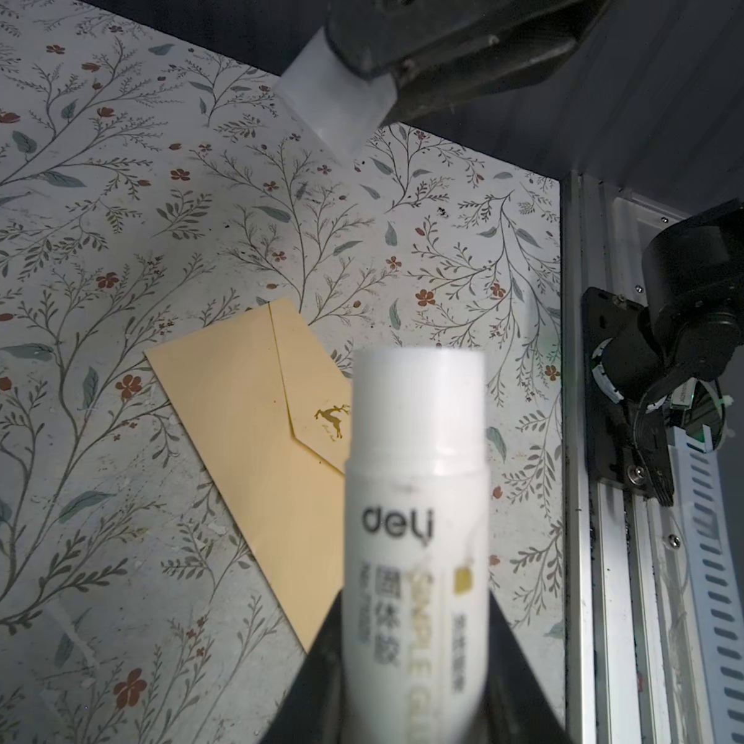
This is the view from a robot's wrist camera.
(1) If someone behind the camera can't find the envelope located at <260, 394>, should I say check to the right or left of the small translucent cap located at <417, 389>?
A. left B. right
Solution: A.
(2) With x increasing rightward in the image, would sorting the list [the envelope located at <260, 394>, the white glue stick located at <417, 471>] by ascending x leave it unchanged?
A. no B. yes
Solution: B.
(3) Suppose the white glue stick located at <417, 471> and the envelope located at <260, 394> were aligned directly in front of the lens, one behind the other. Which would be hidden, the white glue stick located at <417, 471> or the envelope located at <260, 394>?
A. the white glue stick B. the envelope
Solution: B.
